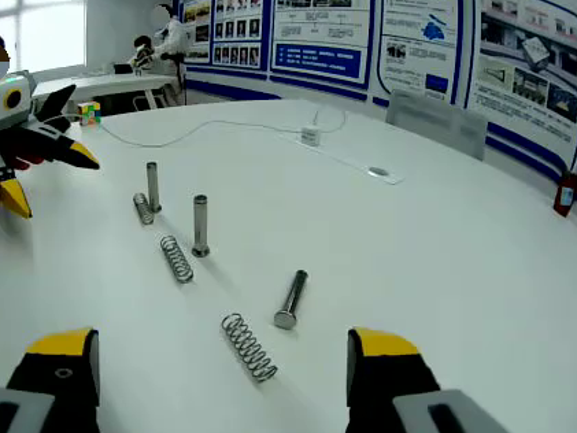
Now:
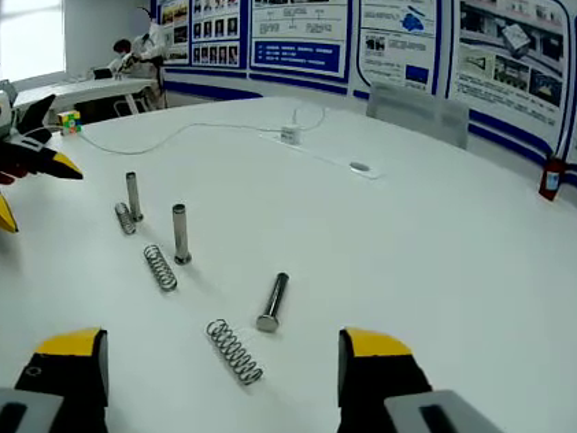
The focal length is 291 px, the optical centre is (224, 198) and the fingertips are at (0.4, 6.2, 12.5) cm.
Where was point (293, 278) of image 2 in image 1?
[311, 276]
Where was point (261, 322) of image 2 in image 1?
[278, 318]
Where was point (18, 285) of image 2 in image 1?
[29, 272]
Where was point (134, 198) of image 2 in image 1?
[154, 188]
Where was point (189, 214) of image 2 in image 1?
[209, 206]
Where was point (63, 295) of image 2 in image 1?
[74, 283]
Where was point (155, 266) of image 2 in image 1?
[171, 257]
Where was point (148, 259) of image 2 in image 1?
[165, 250]
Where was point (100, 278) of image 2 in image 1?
[114, 268]
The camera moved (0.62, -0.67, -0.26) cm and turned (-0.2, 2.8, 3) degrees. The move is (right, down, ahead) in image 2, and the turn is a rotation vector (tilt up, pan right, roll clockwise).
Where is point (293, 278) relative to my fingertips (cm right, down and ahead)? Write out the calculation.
Same point in image 1: (311, 276)
Lens distortion: small
With the camera's turn undone = (311, 276) rotated by (0.2, -2.8, -3) degrees = (300, 270)
Disparity in y = 270 - 278 = -8 px, too small to triangulate
Estimated depth ≈ 24.6 cm
Right of the camera ≈ 6.2 cm
Down from the camera ≈ 7.2 cm
From the fingertips = (right, down, depth) - fingertips = (6.2, 7.2, 24.6) - (0.4, 6.2, 12.5) = (5.8, 1.0, 12.1) cm
Between the fingers? no
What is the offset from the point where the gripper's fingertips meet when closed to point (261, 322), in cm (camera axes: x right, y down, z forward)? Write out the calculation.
Same point in image 1: (278, 318)
Lens distortion: small
With the camera's turn undone = (278, 318) rotated by (0.2, -2.8, -3) degrees = (269, 313)
Disparity in y = 313 - 322 = -9 px, too small to triangulate
Estimated depth ≈ 19.4 cm
Right of the camera ≈ 2.6 cm
Down from the camera ≈ 9.0 cm
From the fingertips = (right, down, depth) - fingertips = (2.6, 9.0, 19.4) - (0.4, 6.2, 12.5) = (2.2, 2.8, 6.9) cm
Between the fingers? no
